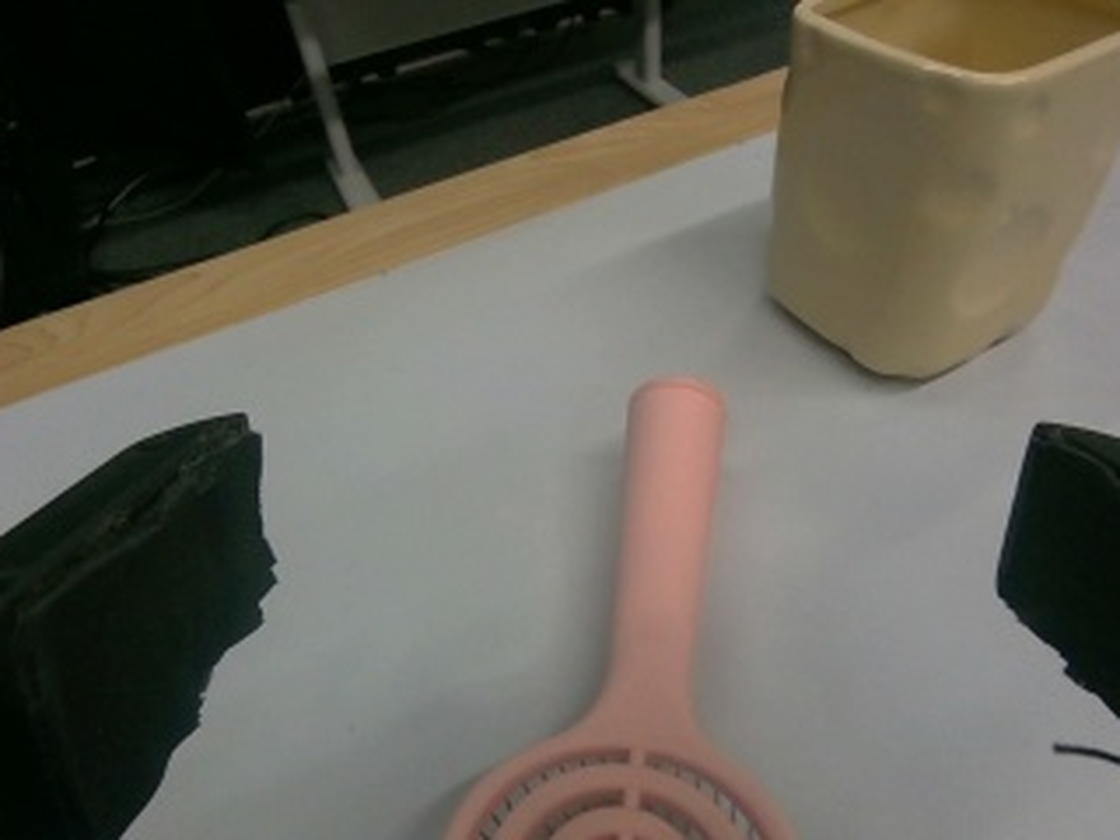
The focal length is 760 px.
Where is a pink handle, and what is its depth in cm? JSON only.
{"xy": [677, 411], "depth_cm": 22.4}
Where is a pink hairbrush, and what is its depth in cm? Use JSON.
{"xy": [624, 778], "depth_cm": 16.3}
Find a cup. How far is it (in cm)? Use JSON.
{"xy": [960, 99], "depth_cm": 19.6}
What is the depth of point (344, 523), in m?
0.25
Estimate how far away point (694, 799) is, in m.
0.16
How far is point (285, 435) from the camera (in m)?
0.28
